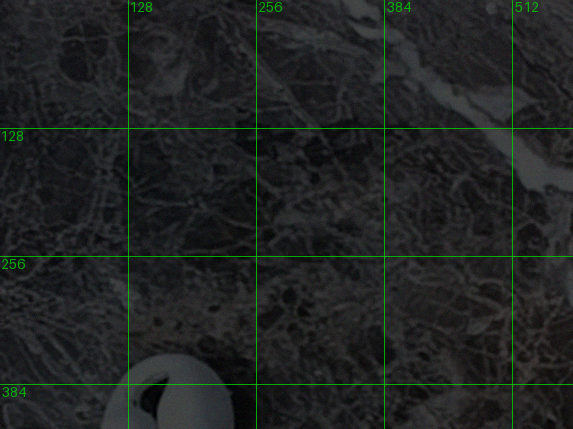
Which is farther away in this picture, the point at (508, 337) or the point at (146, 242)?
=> point at (146, 242)
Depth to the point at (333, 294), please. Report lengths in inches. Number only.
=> 5.1
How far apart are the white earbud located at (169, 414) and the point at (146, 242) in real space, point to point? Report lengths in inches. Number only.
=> 1.6
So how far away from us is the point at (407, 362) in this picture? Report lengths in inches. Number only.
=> 4.8
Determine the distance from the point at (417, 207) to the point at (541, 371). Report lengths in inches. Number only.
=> 1.6
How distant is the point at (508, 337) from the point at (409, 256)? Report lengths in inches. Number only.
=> 1.0
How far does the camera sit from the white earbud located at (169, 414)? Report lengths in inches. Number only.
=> 4.6
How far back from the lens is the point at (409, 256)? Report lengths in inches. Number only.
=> 5.1
